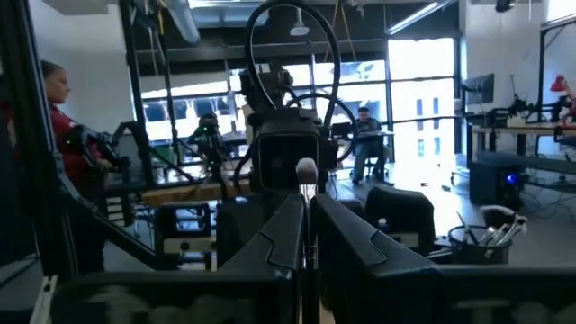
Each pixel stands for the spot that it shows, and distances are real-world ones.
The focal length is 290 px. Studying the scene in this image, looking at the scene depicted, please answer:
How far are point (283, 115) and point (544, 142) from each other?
393.9 cm

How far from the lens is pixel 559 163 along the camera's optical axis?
2588 millimetres

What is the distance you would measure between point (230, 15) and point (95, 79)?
6.195 ft

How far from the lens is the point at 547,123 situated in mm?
2860

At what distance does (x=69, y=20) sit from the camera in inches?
137.80

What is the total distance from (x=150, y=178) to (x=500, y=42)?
5.361 metres

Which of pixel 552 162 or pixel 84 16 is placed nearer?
pixel 552 162

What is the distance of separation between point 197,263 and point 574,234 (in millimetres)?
3179

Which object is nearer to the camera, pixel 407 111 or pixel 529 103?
pixel 529 103

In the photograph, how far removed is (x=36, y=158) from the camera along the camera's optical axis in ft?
1.396

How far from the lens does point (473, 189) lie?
313.2cm

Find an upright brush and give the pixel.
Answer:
(306,194)

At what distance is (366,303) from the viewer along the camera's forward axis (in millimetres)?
62

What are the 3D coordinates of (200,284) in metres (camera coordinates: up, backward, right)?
(-0.015, -0.034, -0.010)

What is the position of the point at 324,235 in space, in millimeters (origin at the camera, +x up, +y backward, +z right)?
(-24, -91, 12)

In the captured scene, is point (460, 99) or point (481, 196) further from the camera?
point (460, 99)

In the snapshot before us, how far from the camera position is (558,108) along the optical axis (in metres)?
3.058

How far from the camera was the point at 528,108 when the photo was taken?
3.162m
